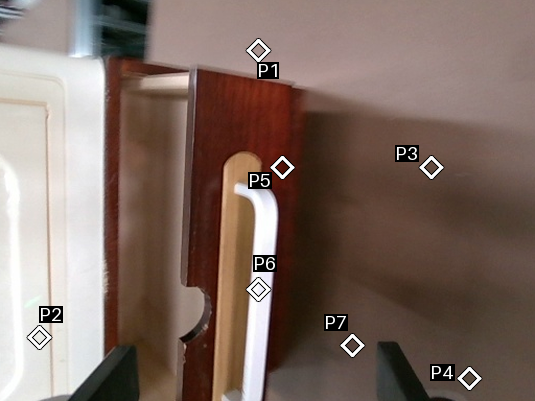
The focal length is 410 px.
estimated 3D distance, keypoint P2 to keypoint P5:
24.1 centimeters.
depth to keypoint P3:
30.9 centimeters.
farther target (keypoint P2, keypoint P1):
Keypoint P1.
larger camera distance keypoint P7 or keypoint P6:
Keypoint P7.
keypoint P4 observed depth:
29.3 centimeters.
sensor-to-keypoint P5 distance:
30.4 centimeters.
